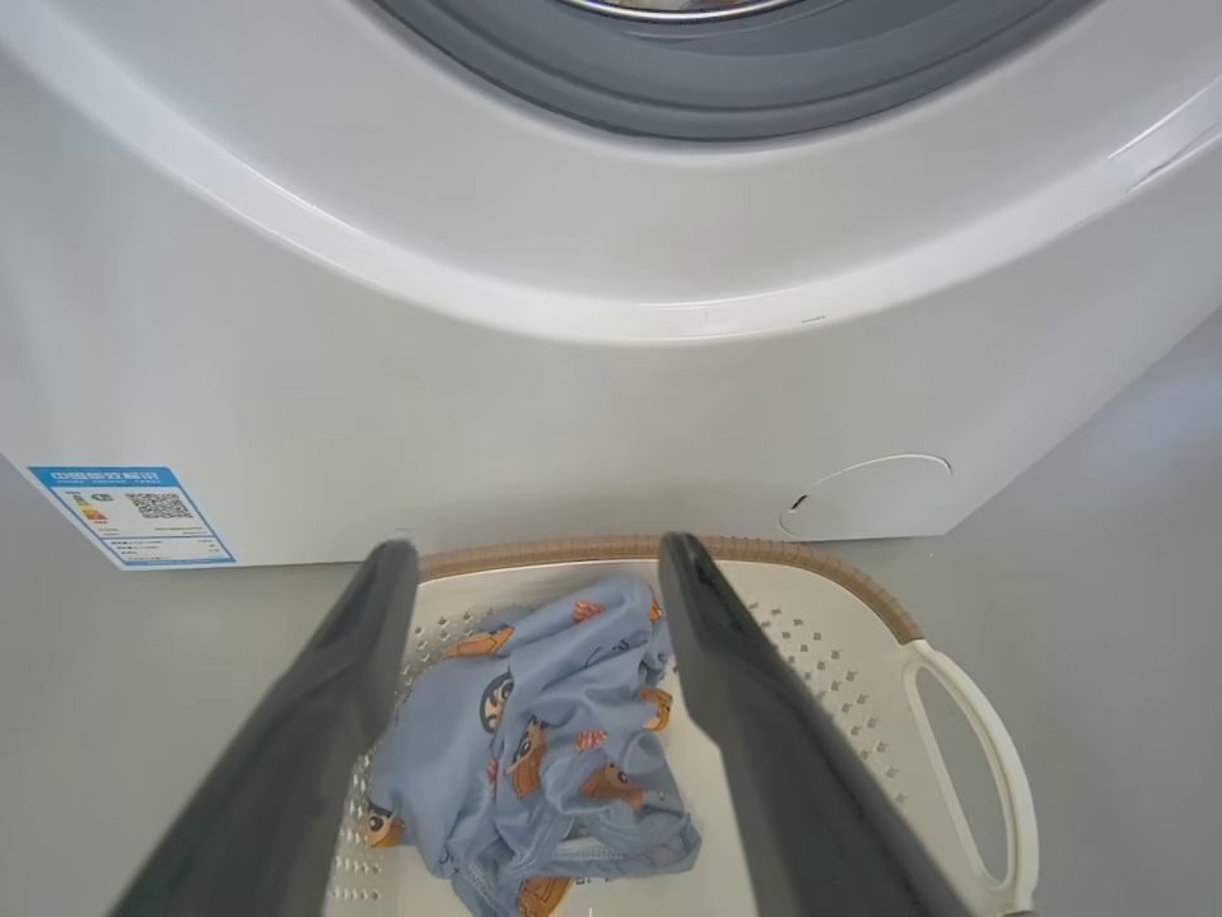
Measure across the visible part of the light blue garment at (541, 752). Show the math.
Real span ≈ 12.2 cm
Endpoints: (369, 800), (644, 725)
Span in the image = √((644 - 369)² + (800 - 725)²) = 285 px
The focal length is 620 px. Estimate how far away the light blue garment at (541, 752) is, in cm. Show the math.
Depth = focal length × real span / span in the image = 620 × 12.2 / 285 = 26.5 cm
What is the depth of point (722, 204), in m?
0.223
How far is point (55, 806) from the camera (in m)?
0.307
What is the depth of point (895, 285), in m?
0.246
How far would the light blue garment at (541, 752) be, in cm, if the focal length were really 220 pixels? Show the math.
Depth = focal length × real span / span in the image = 220 × 12.2 / 285 = 9.4 cm
